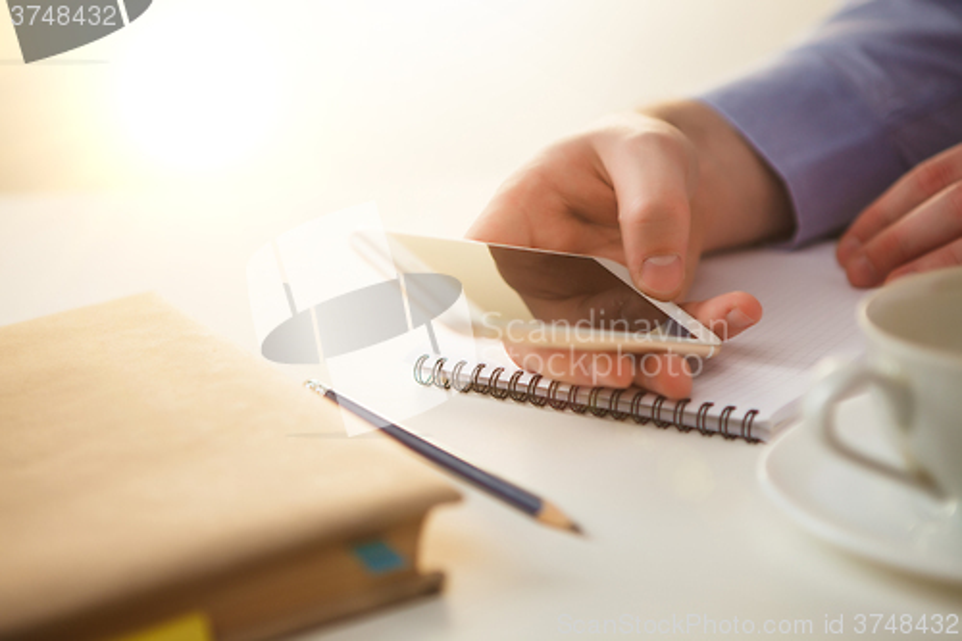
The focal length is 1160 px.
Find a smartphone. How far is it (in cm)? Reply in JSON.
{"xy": [533, 295], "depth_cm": 43.9}
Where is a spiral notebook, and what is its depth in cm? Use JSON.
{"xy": [726, 378], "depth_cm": 41.7}
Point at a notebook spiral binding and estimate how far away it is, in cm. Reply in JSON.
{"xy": [576, 405], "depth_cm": 41.9}
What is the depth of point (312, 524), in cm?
30.3
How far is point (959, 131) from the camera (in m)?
0.639
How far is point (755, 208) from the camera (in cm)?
60.9
